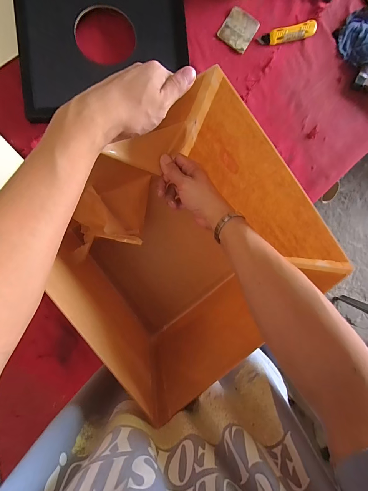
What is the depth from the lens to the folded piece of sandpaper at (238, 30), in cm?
62.5
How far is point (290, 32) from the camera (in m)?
0.633
